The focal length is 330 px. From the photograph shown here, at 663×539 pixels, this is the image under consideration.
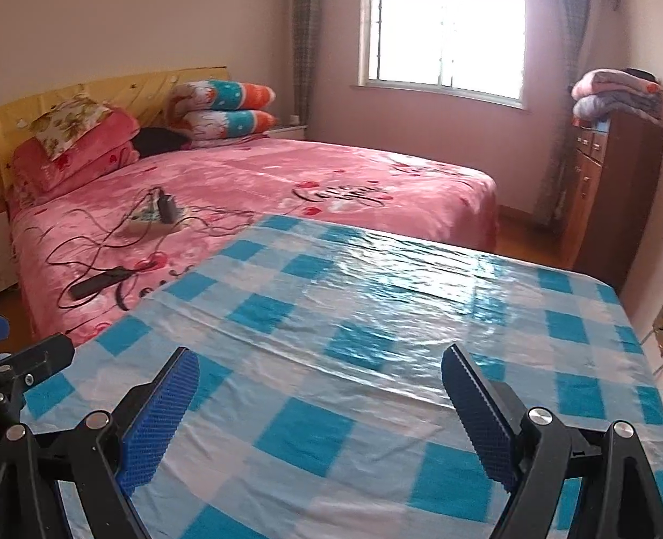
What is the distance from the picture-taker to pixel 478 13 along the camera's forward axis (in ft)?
6.02

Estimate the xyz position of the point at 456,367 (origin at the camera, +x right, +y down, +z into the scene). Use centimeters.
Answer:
(4.3, 3.3, 10.4)

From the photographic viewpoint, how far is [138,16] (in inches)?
59.71

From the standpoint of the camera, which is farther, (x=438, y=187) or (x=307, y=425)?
(x=438, y=187)

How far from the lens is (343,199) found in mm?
961

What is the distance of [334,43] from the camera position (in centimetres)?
253.0

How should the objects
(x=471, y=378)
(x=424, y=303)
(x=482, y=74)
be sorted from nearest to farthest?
(x=471, y=378) → (x=424, y=303) → (x=482, y=74)

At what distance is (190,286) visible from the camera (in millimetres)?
388

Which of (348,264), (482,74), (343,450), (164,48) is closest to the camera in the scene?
(343,450)

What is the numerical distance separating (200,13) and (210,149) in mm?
1338

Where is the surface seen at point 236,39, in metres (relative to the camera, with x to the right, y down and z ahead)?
(-0.815, -1.992, 2.281)

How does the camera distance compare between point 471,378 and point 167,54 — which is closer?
point 471,378

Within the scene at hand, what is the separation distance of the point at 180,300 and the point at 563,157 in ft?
8.37

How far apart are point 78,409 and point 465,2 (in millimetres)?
3067

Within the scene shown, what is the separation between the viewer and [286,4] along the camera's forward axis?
8.201 feet

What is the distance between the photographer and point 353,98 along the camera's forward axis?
105.89 inches

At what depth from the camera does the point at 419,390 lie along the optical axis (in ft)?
0.85

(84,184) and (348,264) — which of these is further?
(84,184)

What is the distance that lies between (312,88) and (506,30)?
73.48 inches

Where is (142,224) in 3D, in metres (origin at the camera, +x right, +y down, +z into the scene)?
(-0.504, -0.116, 0.774)

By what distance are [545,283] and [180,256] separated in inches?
27.11

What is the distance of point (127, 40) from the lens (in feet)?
5.06

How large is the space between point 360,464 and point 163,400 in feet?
0.55
